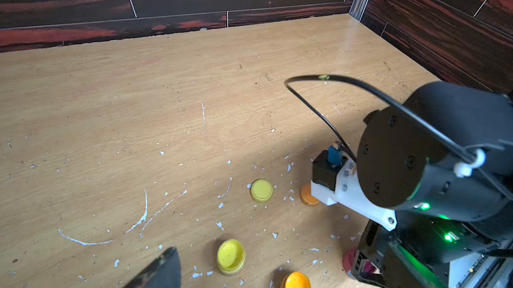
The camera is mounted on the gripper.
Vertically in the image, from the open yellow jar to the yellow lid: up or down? up
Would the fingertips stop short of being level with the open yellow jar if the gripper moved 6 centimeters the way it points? yes
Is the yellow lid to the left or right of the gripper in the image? left
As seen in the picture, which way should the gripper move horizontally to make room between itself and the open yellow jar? right
